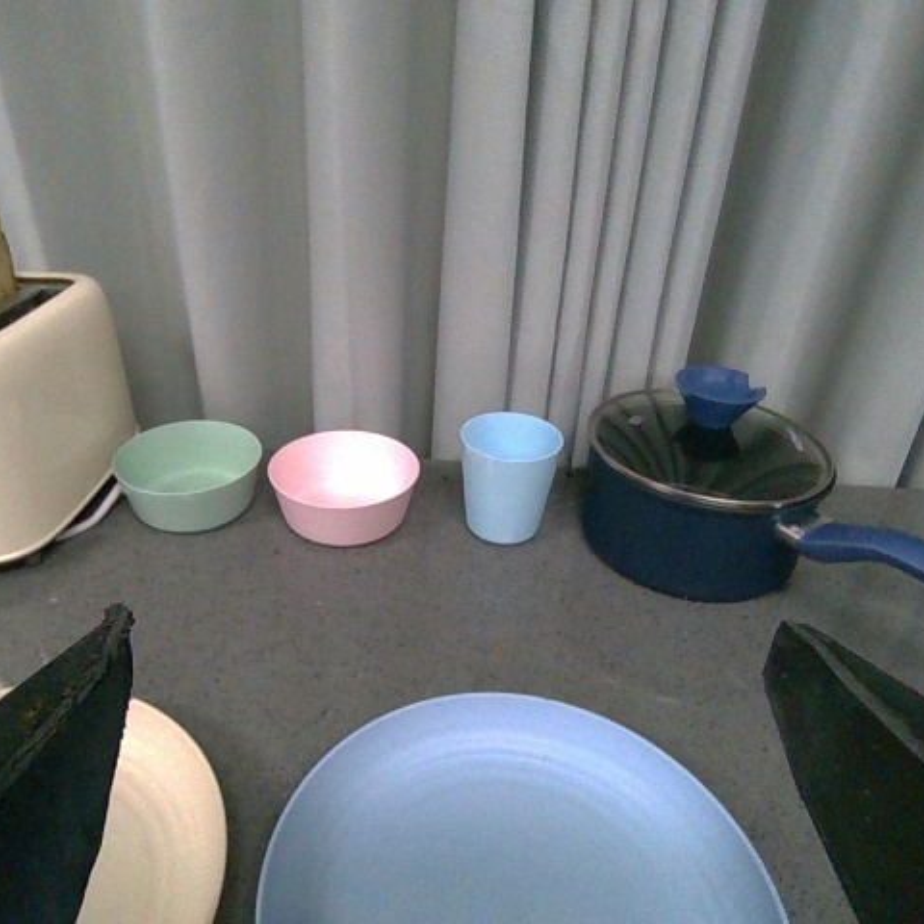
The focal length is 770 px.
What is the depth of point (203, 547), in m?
0.583
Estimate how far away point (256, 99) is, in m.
0.575
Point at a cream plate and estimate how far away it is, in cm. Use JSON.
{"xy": [178, 819], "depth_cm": 36.5}
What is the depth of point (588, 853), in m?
0.366
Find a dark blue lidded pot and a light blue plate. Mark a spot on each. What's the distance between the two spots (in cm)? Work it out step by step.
Dark blue lidded pot: at (707, 509), depth ≈ 49.3 cm
Light blue plate: at (524, 819), depth ≈ 38.2 cm
Gap in the image plane ≈ 20.4 cm
Depth gap = 49.3 - 38.2 = 11.1 cm
Total distance = sqrt(gap in the image plane^2 + depth gap^2) = sqrt(20.4^2 + 11.1^2) = 23.2 cm
